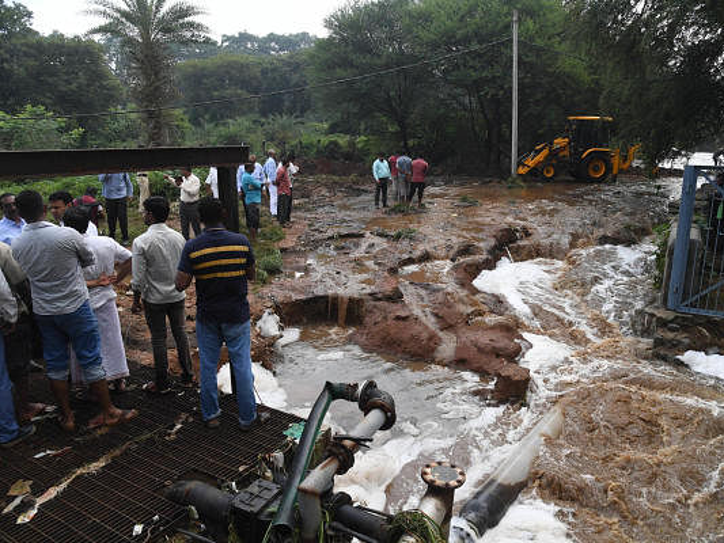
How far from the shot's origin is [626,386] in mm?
5993

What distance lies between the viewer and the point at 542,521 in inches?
161

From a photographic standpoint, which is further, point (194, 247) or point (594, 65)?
point (594, 65)

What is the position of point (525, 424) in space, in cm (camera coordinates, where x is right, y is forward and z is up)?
(165, 554, -155)

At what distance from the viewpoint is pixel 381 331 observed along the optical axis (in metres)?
7.58

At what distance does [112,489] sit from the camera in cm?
363

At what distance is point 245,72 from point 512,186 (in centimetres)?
3595

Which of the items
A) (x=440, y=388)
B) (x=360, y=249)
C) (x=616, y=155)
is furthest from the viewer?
(x=616, y=155)

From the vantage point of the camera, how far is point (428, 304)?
317 inches

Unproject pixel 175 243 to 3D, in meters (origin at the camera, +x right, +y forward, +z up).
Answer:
(-1.55, 4.56, 0.23)

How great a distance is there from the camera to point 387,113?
86.2 ft

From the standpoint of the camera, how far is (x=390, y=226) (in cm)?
1321

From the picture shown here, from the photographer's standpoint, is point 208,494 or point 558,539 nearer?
point 208,494

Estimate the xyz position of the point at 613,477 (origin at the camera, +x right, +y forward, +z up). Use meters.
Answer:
(2.07, 4.52, -1.70)

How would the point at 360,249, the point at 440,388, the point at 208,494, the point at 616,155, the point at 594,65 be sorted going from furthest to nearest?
the point at 616,155, the point at 594,65, the point at 360,249, the point at 440,388, the point at 208,494

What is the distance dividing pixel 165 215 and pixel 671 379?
220 inches

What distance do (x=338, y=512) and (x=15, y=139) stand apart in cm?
2369

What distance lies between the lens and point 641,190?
20.0 metres

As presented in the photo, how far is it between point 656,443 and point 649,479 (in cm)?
62

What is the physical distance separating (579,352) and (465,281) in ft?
8.40

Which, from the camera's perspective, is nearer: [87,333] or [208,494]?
[208,494]

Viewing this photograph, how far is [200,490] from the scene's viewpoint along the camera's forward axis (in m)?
2.88

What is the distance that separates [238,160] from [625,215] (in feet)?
39.8
